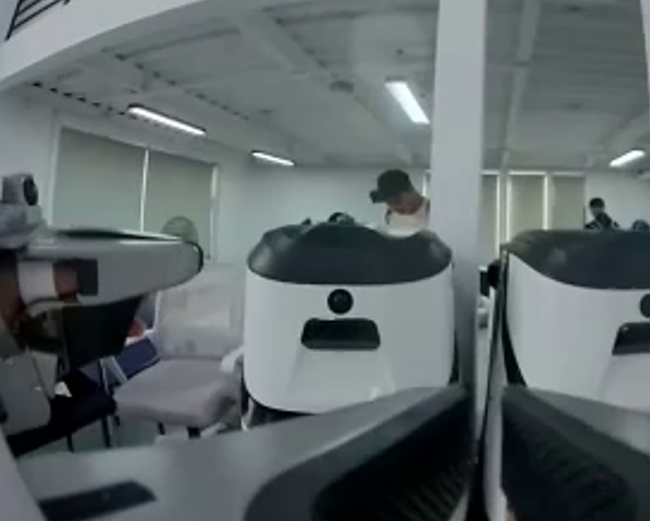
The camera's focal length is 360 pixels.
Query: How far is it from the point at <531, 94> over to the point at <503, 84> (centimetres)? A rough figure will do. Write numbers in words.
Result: fifty-two centimetres
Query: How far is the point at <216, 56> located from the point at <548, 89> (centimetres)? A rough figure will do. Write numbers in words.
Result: three hundred twenty-two centimetres
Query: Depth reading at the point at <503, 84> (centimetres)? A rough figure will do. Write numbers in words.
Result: two hundred seventy-six centimetres
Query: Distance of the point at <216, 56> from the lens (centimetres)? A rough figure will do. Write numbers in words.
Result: three hundred thirteen centimetres
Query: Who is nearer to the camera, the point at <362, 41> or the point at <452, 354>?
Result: the point at <452, 354>
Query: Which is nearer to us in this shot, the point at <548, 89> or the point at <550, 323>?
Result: the point at <550, 323>
